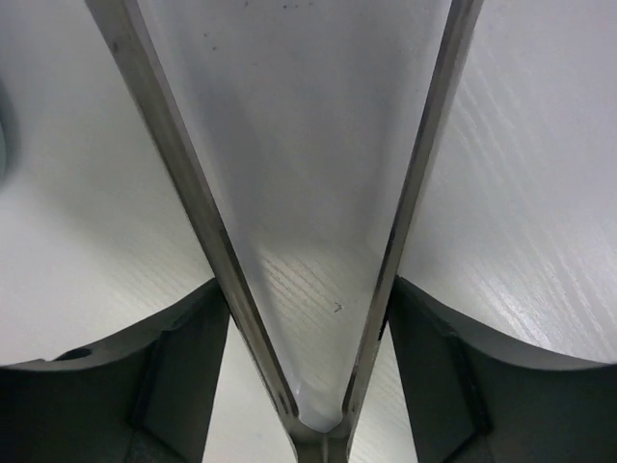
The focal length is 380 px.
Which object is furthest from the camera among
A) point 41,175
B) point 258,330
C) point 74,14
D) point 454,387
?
point 258,330

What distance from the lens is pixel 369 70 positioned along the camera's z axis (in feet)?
0.38

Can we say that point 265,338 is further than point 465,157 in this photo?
Yes

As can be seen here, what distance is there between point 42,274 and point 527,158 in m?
0.19

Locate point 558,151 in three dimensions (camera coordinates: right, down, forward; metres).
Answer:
(0.083, -0.028, 0.126)

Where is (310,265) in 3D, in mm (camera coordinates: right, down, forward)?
(-1, 12, 146)

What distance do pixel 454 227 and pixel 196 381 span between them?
0.333 ft

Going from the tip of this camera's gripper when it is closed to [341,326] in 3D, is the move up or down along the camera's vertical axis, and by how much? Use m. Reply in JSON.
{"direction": "down", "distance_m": 0.019}

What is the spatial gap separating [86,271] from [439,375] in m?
0.14

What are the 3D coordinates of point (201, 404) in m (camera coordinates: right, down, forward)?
(-0.033, 0.050, 0.110)

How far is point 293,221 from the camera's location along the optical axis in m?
0.14

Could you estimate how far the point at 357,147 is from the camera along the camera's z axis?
0.13 metres

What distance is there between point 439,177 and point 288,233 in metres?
0.06

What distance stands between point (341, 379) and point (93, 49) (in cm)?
15.8

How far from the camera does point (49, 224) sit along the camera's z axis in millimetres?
139

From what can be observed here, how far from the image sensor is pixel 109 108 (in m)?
0.12

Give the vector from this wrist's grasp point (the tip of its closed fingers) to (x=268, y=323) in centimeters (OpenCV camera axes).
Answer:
(-1.7, 1.8, 1.0)

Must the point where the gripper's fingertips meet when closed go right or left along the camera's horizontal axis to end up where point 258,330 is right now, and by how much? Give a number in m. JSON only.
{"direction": "left", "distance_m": 0.021}

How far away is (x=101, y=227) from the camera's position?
0.14 metres

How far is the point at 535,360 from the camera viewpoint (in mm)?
67

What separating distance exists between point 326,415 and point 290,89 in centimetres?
15.0

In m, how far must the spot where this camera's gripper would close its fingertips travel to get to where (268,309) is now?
0.02

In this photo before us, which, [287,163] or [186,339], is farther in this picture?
[287,163]

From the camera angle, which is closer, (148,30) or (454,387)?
(454,387)

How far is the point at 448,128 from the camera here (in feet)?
0.40

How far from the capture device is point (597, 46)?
0.367 feet

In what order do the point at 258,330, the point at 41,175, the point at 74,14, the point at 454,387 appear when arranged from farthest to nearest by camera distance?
the point at 258,330 > the point at 41,175 > the point at 74,14 > the point at 454,387
